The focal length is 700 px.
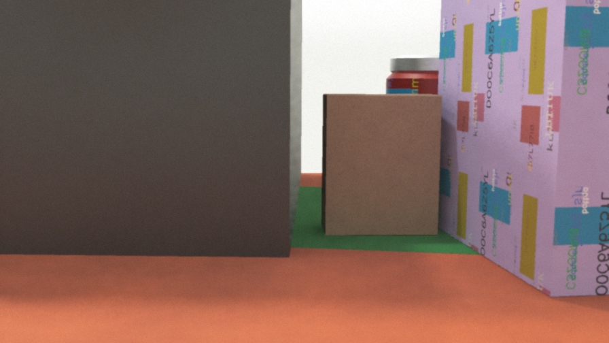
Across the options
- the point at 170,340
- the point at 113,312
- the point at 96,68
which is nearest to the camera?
the point at 170,340

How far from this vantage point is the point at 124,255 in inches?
16.16

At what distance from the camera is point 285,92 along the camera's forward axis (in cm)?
39.7

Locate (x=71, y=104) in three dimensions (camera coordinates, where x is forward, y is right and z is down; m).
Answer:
(0.400, -0.134, -0.038)

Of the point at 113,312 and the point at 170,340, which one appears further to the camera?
the point at 113,312

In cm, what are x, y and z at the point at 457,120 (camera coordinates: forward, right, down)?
(45.3, 10.0, -3.3)

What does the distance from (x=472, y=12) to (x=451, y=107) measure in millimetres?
66

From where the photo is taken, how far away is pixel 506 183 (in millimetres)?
381

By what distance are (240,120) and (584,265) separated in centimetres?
19.8

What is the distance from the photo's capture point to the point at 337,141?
459 mm

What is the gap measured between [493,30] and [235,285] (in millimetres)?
202

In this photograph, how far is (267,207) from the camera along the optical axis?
406 mm

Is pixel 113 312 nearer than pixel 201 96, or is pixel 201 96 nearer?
pixel 113 312

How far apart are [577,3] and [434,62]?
0.282 m

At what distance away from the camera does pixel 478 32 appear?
1.368 ft

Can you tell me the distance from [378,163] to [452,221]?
0.205 feet

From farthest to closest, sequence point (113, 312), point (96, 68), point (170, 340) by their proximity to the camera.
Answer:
point (96, 68)
point (113, 312)
point (170, 340)

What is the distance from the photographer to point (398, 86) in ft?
2.014

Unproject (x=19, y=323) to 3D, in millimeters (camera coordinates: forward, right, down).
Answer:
(294, -120, 64)

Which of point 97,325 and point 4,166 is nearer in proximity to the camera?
point 97,325

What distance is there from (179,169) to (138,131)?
0.106 ft

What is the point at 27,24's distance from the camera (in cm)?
39.5

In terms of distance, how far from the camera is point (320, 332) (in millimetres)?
286
